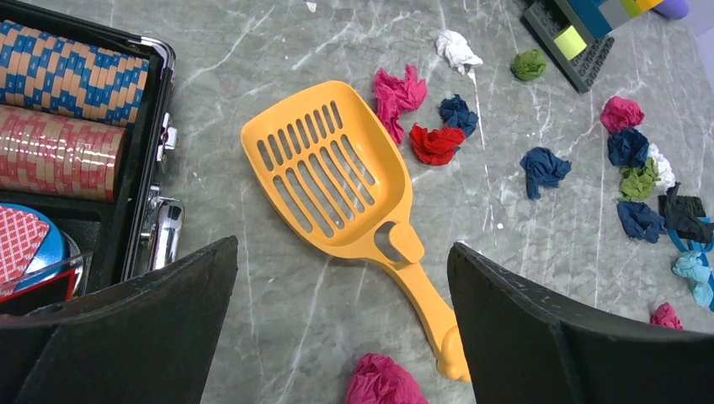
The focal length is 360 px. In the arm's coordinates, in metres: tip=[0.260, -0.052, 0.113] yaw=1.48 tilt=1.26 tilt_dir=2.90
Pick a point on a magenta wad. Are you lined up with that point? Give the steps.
Magenta wad: pixel (384, 383)
Going straight down, the gripper lands at: (276, 278)
Gap right in the image ≈ 0.066 m
Gap up in the image ≈ -0.062 m
Image right, in the arm's axes = (cos(yaw), sin(yaw)) = (cos(1.48), sin(1.48)) = (0.091, 0.996)
Image up, in the arm's axes = (-sin(yaw), cos(yaw)) = (-0.996, 0.091)
Move = gap right * image right + gap up * image up = 0.066 * (0.091, 0.996) + (-0.062) * (-0.996, 0.091) = (0.068, 0.060) m
New position = tip + move = (0.260, -0.052) + (0.068, 0.060) = (0.328, 0.008) m
Length of the move = sqrt(0.068^2 + 0.060^2) = 0.091 m
Lined up (within 0.02 m)? 0.091 >= 0.02, so no
